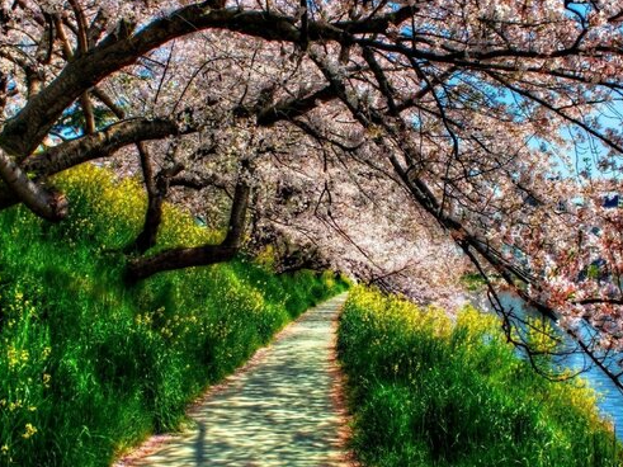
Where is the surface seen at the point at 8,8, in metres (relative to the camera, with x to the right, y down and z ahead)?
(-5.17, -3.84, 11.44)

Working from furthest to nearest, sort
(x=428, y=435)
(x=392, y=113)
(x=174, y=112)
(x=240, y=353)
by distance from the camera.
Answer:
1. (x=240, y=353)
2. (x=174, y=112)
3. (x=428, y=435)
4. (x=392, y=113)

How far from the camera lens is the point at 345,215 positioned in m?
17.1

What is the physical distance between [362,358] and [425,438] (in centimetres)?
455

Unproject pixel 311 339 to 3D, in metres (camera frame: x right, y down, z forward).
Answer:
(0.00, 2.68, 16.81)

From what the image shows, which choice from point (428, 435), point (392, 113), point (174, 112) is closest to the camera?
point (392, 113)

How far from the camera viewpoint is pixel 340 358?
13.5 meters

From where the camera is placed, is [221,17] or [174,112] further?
[174,112]

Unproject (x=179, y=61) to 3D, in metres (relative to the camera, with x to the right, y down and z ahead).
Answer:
(-2.49, -3.25, 12.60)

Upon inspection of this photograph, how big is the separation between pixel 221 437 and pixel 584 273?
4.35m

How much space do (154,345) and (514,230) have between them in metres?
4.25

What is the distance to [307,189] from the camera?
15.9 m

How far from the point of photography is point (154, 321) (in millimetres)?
9655

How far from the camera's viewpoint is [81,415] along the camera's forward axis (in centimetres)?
583

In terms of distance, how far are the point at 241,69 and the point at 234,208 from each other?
225 cm

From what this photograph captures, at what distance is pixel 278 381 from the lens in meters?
11.1

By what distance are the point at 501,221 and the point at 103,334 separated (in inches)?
174

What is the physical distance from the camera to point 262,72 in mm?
9873

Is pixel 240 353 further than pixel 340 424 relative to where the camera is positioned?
Yes

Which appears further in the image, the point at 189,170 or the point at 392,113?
the point at 189,170

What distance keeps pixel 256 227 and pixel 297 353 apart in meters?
5.19

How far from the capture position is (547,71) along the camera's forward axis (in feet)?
14.9

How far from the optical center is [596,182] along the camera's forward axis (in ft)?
18.8
